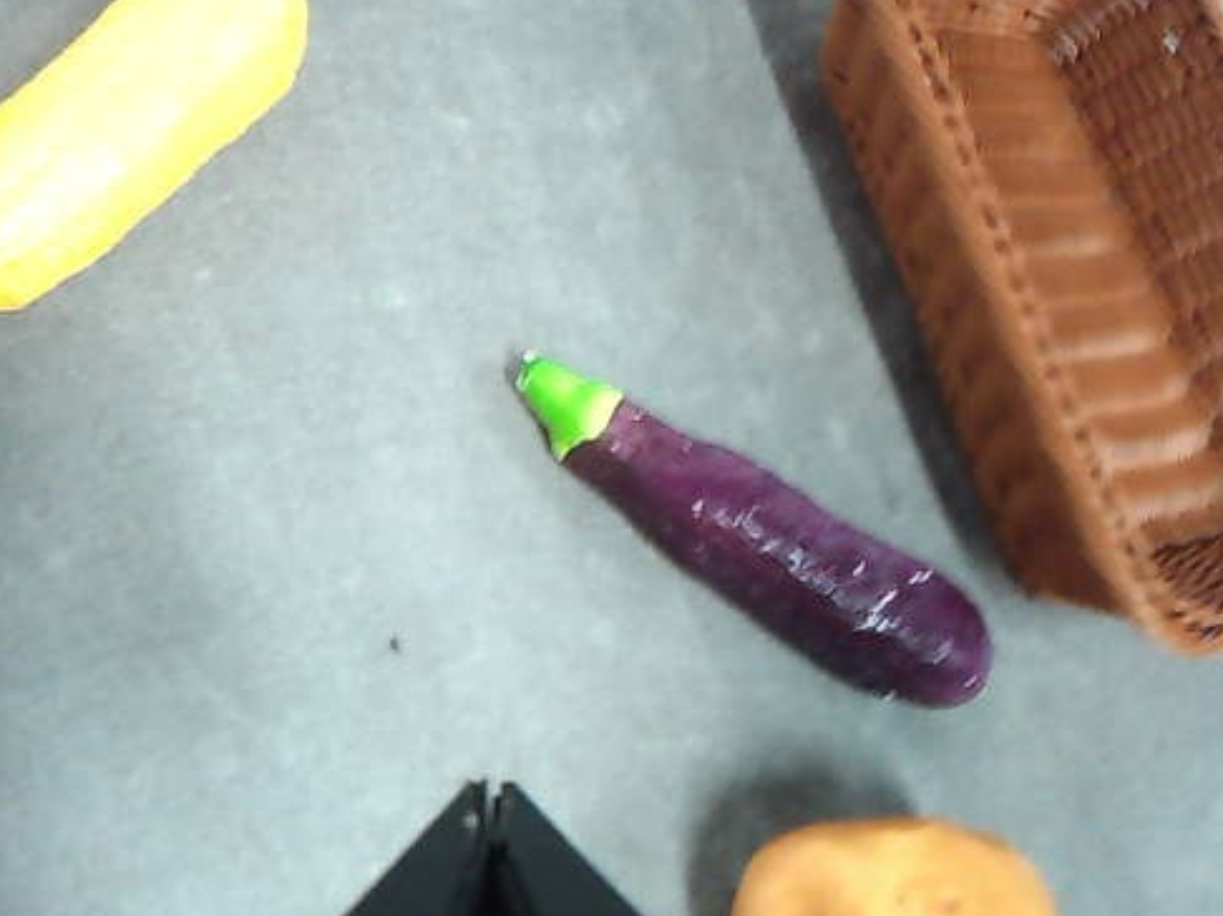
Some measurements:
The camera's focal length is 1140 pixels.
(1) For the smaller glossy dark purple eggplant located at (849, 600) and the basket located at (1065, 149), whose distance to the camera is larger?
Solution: the basket
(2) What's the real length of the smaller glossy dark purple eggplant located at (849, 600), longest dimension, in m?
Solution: ~0.154 metres
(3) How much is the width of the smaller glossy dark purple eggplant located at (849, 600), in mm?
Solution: ~36 millimetres
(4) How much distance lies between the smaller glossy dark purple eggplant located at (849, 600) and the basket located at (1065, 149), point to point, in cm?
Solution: ~25.6 centimetres
